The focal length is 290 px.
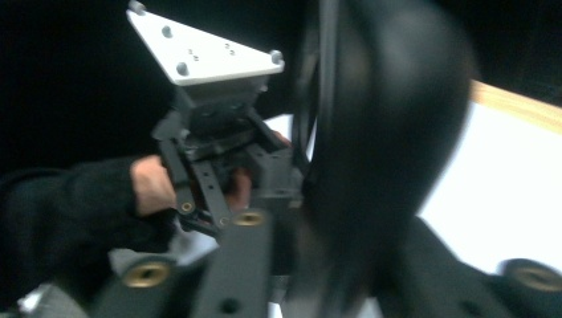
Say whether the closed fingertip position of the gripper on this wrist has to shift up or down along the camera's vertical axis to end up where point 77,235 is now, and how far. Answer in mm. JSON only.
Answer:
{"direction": "down", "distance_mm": 57}

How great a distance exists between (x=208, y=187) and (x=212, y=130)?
0.042 m

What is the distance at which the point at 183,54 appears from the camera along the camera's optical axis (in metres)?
0.156

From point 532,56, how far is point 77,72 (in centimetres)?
160.6

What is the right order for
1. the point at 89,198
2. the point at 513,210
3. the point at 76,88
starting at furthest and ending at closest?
the point at 76,88, the point at 513,210, the point at 89,198

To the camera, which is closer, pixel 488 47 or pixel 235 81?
pixel 235 81

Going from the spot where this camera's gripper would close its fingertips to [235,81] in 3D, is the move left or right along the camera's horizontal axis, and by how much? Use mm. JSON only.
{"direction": "left", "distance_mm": 35}

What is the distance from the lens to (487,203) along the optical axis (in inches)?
12.21

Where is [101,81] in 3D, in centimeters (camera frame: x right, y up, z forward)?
(-25.3, 11.0, 40.6)

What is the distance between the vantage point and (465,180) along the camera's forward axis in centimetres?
34.2

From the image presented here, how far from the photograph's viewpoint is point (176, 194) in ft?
0.572

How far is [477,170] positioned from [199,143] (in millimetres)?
338

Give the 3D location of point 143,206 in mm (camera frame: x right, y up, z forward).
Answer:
(-115, -40, 243)

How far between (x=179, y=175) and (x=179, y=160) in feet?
0.035

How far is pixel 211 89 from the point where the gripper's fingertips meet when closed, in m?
0.085

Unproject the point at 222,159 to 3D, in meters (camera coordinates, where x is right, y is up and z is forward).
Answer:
(-0.039, 0.000, 0.192)

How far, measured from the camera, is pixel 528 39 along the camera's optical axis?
117.4 centimetres

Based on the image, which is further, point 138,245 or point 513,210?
point 513,210

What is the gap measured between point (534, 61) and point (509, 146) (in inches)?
47.97

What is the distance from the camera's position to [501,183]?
1.073ft

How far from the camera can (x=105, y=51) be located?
1.278 feet

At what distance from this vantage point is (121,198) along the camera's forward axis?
0.240 m

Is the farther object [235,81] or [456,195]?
[456,195]

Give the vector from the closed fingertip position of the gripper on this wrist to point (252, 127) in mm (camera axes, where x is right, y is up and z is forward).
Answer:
(-28, 30, 93)

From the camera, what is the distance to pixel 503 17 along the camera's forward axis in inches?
46.69

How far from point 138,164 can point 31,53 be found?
0.841 ft

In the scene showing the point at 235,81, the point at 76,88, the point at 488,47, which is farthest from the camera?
the point at 488,47
